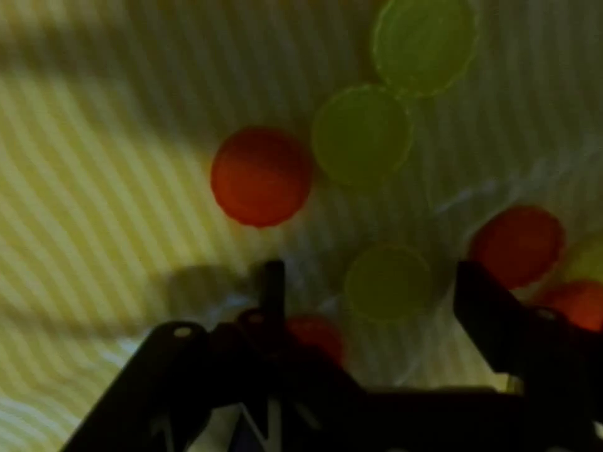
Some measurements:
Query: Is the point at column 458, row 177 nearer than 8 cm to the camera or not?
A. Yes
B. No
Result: B
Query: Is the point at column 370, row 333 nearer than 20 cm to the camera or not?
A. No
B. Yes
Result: B
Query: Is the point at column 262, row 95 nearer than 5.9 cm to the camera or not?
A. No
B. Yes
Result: A
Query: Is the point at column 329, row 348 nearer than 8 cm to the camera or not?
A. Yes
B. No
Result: B
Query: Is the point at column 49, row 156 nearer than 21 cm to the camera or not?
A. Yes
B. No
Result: A
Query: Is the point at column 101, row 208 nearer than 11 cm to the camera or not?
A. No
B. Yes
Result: A
